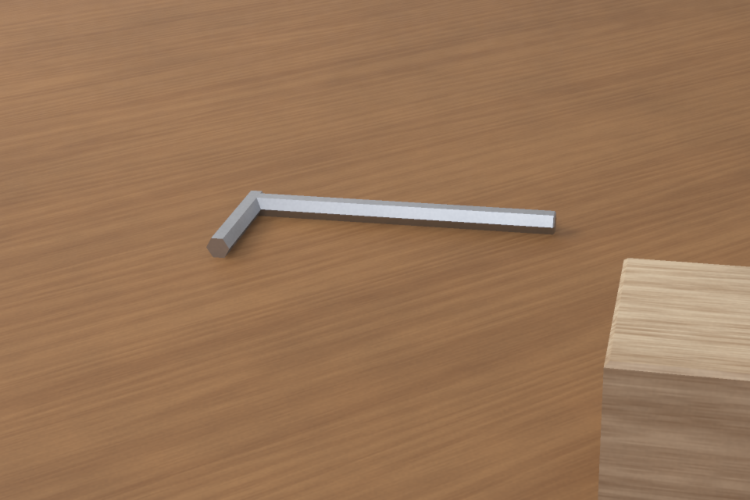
Seen from the camera, the hex key at column 376, row 215 lies at a depth of 35 cm.
Between the spot at pixel column 344, row 63 and the spot at pixel column 226, row 282, the one that lies farther from the camera is the spot at pixel column 344, row 63.
A straight line from the hex key at column 376, row 215 to the spot at pixel column 597, row 419 would be 11 cm long.
The estimated depth of the spot at pixel column 636, row 499 from the camera is 23 cm.
